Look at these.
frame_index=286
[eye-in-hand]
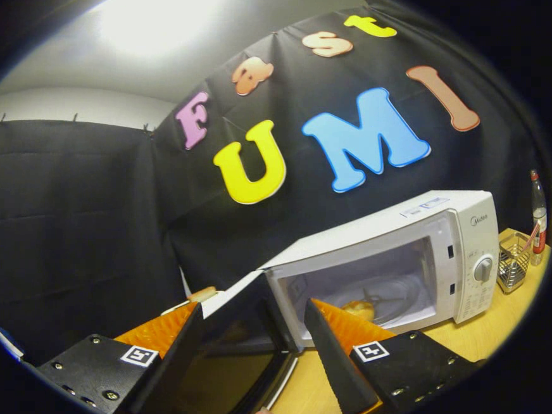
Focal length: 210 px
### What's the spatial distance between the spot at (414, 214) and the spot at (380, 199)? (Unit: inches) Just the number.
10.6

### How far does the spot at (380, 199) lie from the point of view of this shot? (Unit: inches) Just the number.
21.0

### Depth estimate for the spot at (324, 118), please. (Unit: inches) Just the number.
23.3

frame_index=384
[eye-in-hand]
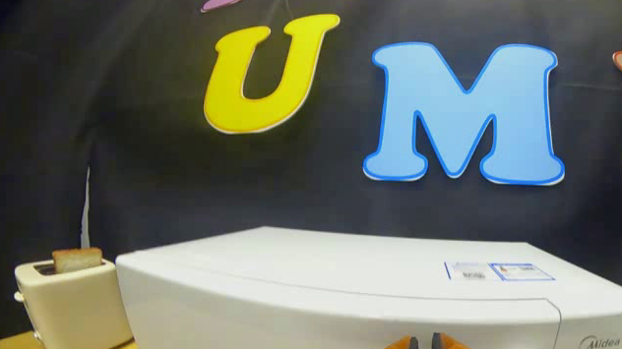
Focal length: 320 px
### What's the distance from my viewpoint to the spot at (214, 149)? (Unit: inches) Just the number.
25.3

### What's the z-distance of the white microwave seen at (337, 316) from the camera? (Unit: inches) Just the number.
5.8

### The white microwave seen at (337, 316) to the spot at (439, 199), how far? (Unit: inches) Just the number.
14.2

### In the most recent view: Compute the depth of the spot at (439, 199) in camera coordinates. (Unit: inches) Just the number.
18.0

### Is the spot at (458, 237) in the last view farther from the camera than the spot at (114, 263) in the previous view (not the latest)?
no

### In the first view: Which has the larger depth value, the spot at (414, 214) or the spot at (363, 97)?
spot at (363, 97)

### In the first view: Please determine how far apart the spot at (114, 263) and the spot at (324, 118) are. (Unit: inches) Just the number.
39.0

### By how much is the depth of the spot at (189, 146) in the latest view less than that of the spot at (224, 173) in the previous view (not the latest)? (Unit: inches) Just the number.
4.6

